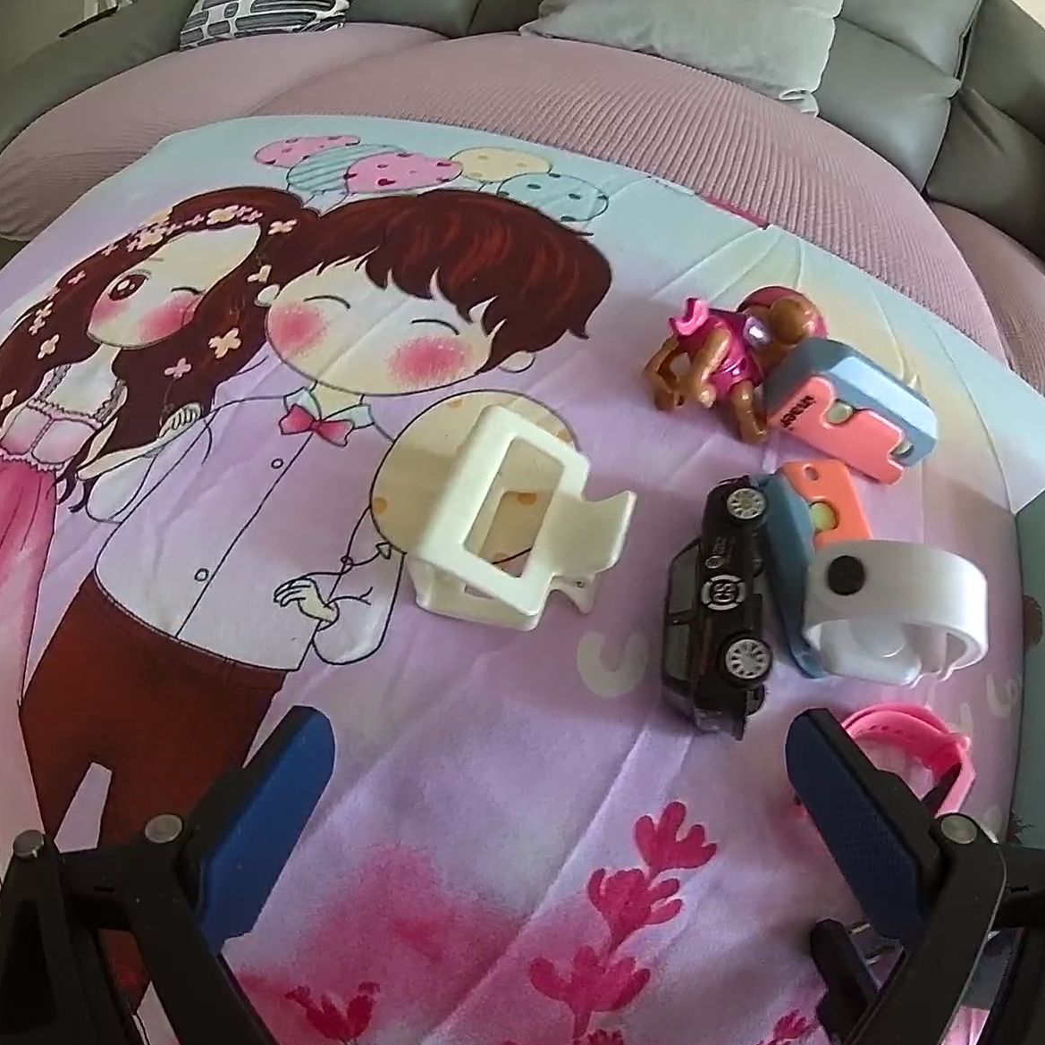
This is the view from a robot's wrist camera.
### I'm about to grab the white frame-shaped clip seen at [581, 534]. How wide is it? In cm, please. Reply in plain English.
Width-wise, the white frame-shaped clip seen at [581, 534] comes in at 4.3 centimetres.

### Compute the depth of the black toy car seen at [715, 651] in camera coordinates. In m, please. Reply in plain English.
The black toy car seen at [715, 651] appears at a camera distance of 0.127 metres.

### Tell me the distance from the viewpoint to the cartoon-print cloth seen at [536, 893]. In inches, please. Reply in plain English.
In this image, the depth of the cartoon-print cloth seen at [536, 893] is roughly 4.6 inches.

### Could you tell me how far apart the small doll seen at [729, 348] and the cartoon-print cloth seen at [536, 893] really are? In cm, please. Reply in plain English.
In the real scene, the small doll seen at [729, 348] and the cartoon-print cloth seen at [536, 893] are separated by 17.3 centimetres, point to point.

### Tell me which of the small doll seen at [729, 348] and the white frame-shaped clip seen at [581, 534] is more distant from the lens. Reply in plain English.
Comparing the small doll seen at [729, 348] with the white frame-shaped clip seen at [581, 534], the object at greater depth is the small doll.

